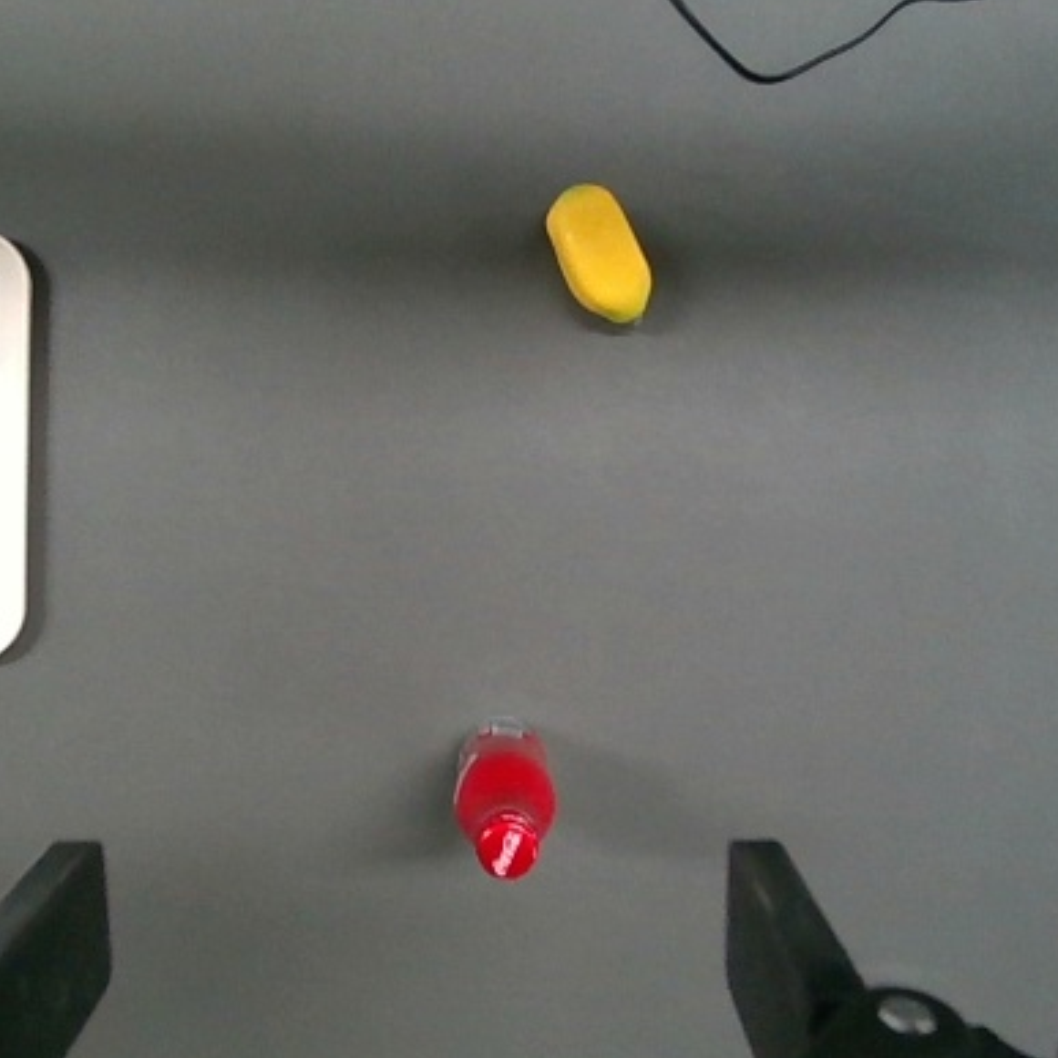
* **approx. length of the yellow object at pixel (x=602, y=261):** 8.4 centimetres
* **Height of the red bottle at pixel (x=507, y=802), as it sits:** 19.6 centimetres
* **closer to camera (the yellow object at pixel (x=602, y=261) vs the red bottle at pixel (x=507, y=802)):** the red bottle
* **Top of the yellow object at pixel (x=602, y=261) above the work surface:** 4.9 centimetres
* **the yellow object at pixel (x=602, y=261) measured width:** 4.7 centimetres
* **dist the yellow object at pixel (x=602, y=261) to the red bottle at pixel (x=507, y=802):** 30.9 centimetres
